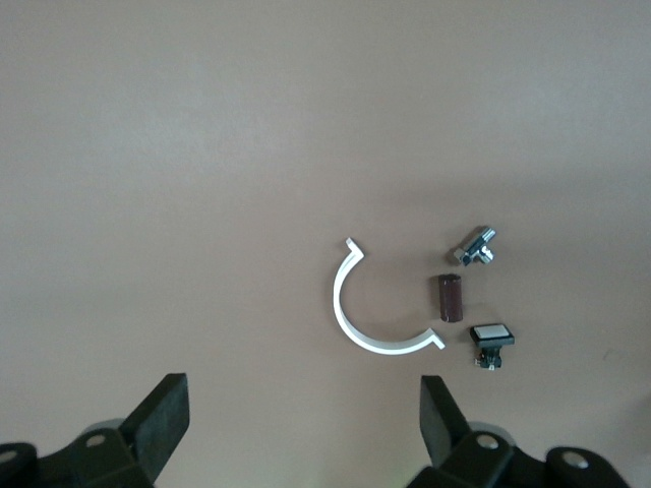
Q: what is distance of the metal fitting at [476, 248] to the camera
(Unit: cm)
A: 51.2
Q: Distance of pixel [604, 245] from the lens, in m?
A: 0.530
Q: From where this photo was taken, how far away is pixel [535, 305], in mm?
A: 551
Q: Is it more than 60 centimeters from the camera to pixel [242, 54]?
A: No
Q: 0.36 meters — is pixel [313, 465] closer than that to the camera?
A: No
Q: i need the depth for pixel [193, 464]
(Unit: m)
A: 0.621
